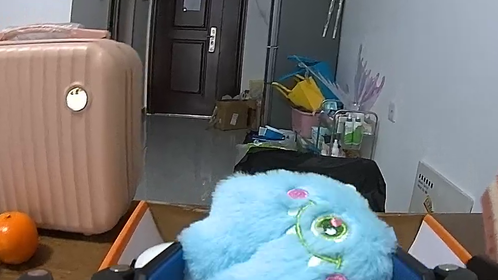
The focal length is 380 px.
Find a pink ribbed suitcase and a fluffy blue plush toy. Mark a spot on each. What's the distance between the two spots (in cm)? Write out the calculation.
Pink ribbed suitcase: pixel (29, 137), depth ≈ 36.0 cm
Fluffy blue plush toy: pixel (289, 264), depth ≈ 12.1 cm
Gap in the image plane ≈ 29.7 cm
Depth gap = 36.0 − 12.1 = 23.9 cm
Total distance = √(gap in the image plane² + depth gap²) = √(29.7² + 23.9²) = 38.1 cm
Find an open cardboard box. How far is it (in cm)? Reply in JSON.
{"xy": [136, 228], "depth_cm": 34.1}
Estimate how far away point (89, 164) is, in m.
0.382
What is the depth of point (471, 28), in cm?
114.8
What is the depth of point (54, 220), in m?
0.393
